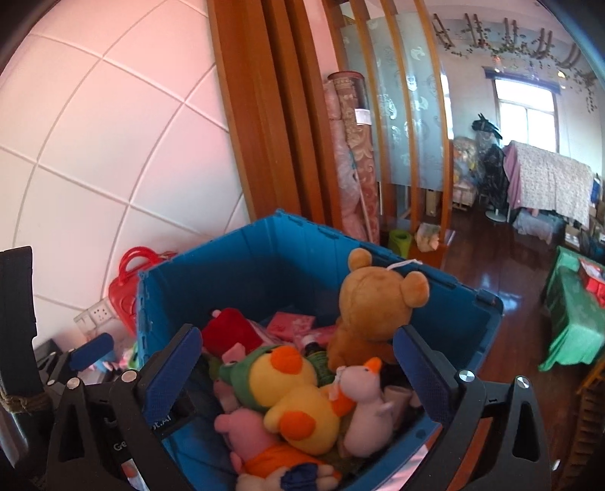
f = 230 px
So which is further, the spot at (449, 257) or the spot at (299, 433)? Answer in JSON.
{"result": "spot at (449, 257)"}
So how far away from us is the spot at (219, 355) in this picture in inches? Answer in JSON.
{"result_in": 16.0}
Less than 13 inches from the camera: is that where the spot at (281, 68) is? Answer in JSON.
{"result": false}
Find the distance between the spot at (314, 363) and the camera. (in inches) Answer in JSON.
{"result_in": 13.8}
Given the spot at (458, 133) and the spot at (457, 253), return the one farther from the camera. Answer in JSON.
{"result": "spot at (458, 133)"}
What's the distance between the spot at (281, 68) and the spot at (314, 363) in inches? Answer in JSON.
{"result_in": 40.2}
